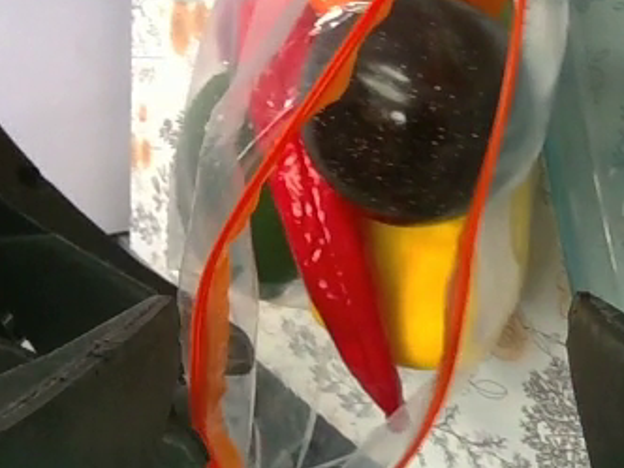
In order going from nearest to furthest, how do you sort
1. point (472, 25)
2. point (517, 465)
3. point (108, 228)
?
point (472, 25) → point (517, 465) → point (108, 228)

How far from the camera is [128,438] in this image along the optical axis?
0.123 metres

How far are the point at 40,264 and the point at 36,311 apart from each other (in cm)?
1.7

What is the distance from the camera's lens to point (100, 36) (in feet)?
2.421

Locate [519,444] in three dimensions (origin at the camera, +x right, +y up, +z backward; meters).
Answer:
(0.094, -0.095, -0.326)

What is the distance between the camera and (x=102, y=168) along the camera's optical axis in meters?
0.780

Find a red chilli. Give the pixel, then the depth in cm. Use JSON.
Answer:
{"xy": [331, 269], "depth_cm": 23.0}

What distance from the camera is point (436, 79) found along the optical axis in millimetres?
188

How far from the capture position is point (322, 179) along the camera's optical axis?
216 millimetres

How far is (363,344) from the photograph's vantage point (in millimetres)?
235

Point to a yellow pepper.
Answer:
(440, 294)

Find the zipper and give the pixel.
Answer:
(517, 21)

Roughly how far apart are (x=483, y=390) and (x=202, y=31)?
0.366 meters

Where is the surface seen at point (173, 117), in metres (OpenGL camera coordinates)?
(-0.116, 0.100, -0.641)

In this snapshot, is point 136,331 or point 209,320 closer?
point 136,331

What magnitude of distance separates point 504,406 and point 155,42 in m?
0.468

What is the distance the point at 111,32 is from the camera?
74.2 cm

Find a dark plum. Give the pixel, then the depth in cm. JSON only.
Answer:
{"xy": [408, 126], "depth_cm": 19.2}

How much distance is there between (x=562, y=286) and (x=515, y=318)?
0.105 feet

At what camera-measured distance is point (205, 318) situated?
0.188 meters

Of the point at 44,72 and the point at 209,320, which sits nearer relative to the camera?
the point at 209,320
